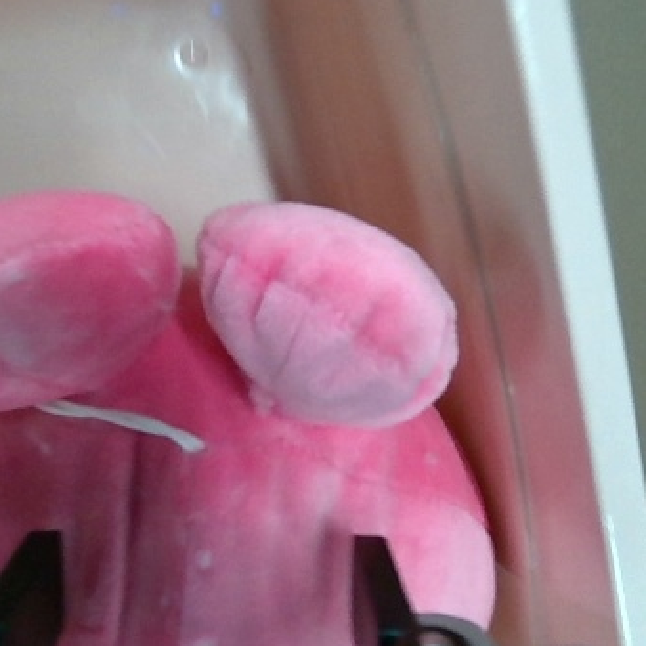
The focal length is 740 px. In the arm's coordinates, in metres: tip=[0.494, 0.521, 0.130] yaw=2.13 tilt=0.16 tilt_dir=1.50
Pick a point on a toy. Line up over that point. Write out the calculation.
Toy: pixel (215, 423)
Spot straight below the gripper: (212, 572)
Offset right in the image ≈ 0.003 m
Offset up in the image ≈ 0.029 m
Image right, in the arm's axes = (cos(yaw), sin(yaw)) = (cos(2.13), sin(2.13)) = (-0.531, 0.848)
Image up, in the arm's axes = (-sin(yaw), cos(yaw)) = (-0.848, -0.531)
Move = offset right * image right + offset up * image up = 0.003 * (-0.531, 0.848) + 0.029 * (-0.848, -0.531) = (-0.026, -0.013) m
Goal = tip + move = (0.494, 0.521) + (-0.026, -0.013) = (0.468, 0.508) m
Distance to move = sqrt((-0.026)^2 + (-0.013)^2) = 0.029 m
Lined up to begin with (within 0.02 m)? 0.029 >= 0.02, so no
